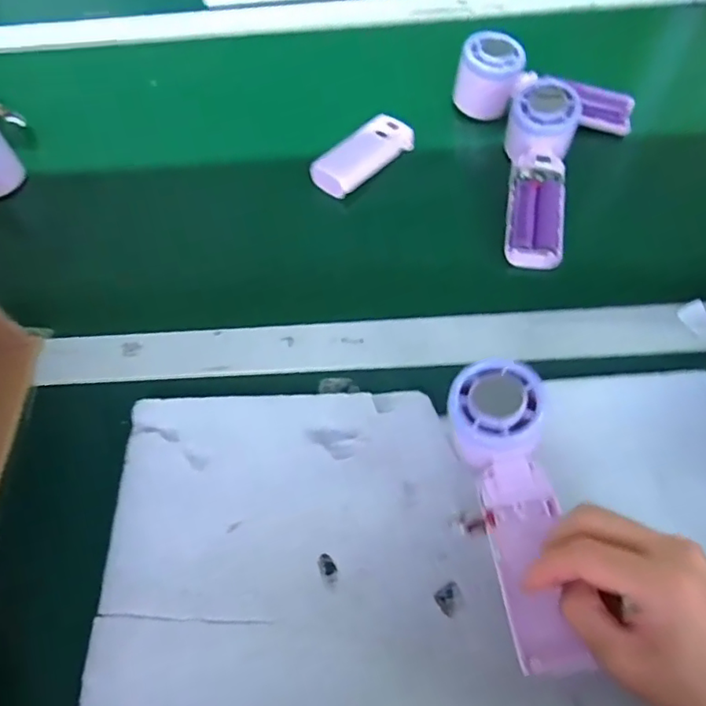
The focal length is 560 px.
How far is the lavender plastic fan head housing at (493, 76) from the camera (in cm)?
53.3
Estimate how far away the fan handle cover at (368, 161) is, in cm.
52.0
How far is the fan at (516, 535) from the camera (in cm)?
31.7
